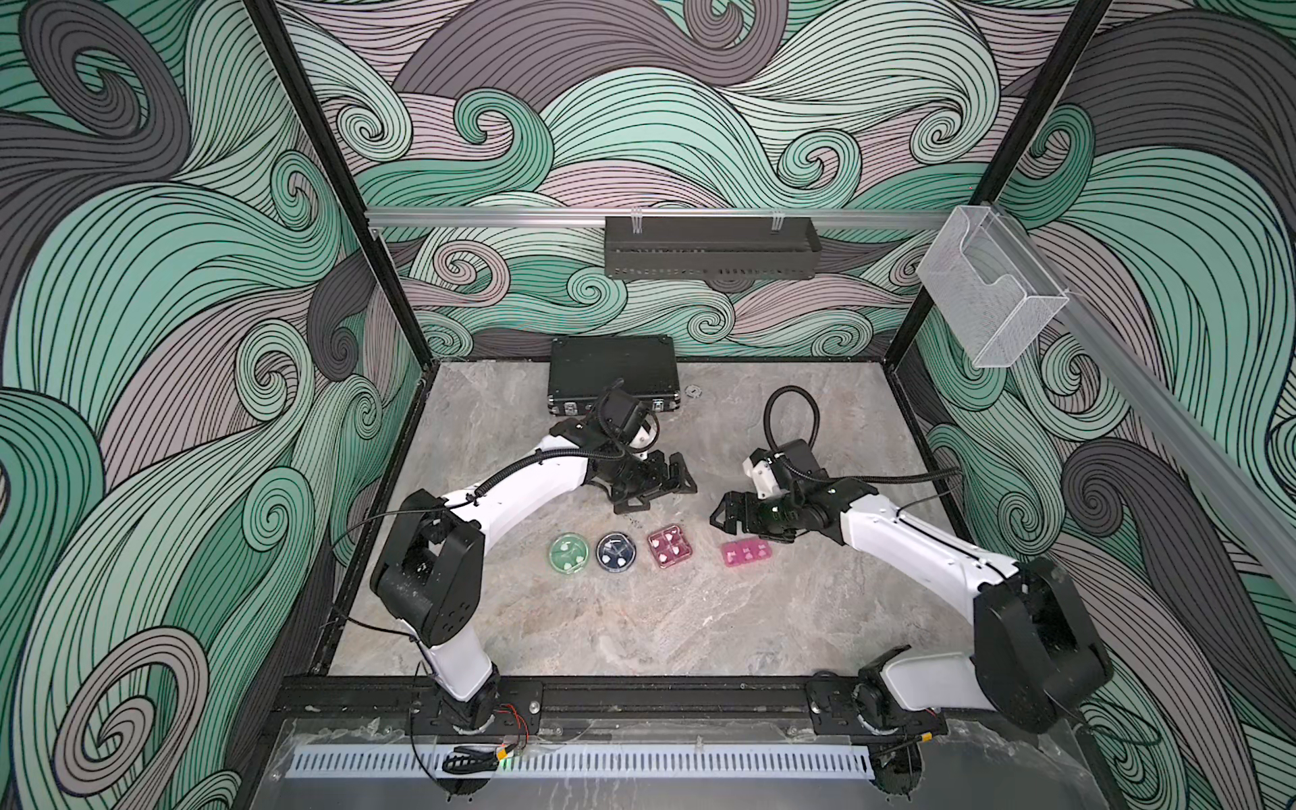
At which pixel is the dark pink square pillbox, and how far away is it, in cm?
(669, 545), 91.1 cm
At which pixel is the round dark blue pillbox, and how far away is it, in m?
(614, 552), 0.904 m
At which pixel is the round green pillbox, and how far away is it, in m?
(569, 552), 0.903 m
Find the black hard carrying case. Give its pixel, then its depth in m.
(640, 370), 1.154 m
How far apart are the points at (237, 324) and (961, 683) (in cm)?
100.8
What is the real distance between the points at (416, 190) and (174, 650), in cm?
80.7
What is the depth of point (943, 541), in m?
0.513
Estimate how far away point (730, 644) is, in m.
0.812
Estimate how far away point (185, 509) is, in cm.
61.4
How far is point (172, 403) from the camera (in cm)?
59.5
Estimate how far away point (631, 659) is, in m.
0.800
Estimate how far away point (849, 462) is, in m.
1.046
